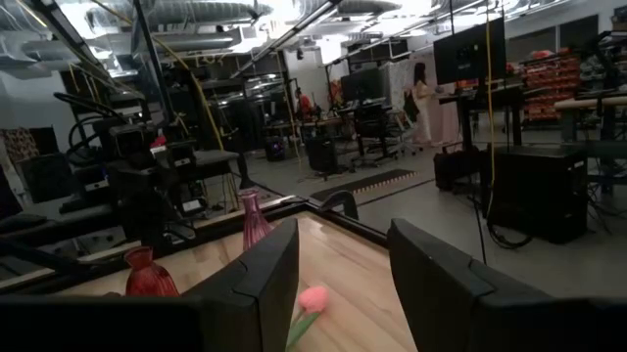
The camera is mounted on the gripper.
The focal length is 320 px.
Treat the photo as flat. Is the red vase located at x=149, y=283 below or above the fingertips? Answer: In the photo, the red vase located at x=149, y=283 is below the fingertips.
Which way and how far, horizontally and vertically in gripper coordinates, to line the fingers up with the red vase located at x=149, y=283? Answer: In the gripper's own frame, pointing the fingers straight at the red vase located at x=149, y=283 calls for a shift of 23.7 cm to the left and 22.8 cm down.
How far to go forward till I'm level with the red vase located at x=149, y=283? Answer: About 25.3 cm along the axis.
